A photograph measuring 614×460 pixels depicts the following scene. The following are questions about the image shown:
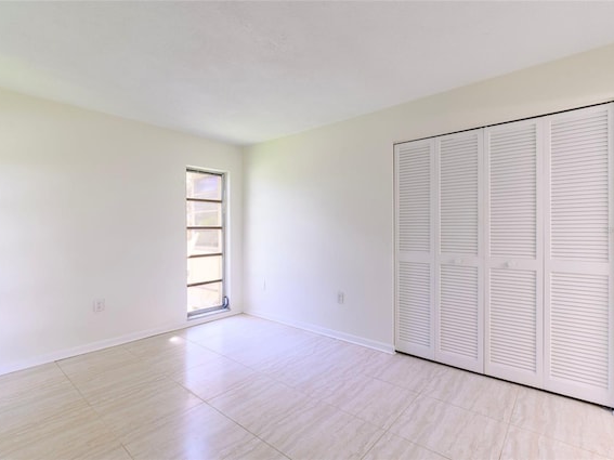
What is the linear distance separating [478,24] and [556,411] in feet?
8.29

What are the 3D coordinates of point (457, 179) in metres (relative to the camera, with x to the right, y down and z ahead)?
(1.30, -0.44, 2.71)

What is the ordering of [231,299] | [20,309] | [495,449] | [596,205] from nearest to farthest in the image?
[495,449], [596,205], [20,309], [231,299]

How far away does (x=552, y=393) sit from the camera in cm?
231

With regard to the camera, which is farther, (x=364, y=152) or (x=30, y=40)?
(x=364, y=152)

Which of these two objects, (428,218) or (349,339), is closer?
(428,218)

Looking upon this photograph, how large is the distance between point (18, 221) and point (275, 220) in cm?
259

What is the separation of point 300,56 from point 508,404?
282 cm

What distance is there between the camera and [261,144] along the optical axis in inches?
167

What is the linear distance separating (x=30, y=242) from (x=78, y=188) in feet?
2.07

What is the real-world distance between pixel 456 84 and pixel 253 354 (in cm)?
306

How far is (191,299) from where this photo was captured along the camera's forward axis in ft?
13.1

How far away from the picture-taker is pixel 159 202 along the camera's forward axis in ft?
11.6

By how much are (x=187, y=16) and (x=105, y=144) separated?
2.04 meters

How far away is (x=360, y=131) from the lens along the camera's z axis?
328 cm

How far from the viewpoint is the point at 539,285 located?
2.37 metres

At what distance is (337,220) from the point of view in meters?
3.48

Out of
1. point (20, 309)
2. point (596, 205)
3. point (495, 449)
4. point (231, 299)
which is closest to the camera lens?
point (495, 449)

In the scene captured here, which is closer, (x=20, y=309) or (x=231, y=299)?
(x=20, y=309)

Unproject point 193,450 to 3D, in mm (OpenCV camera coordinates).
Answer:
(-646, 1248, 1700)

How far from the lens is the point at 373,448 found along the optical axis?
1750 mm

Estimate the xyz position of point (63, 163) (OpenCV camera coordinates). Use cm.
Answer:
(-233, -63, 282)

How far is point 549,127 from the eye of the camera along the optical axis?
7.59 ft
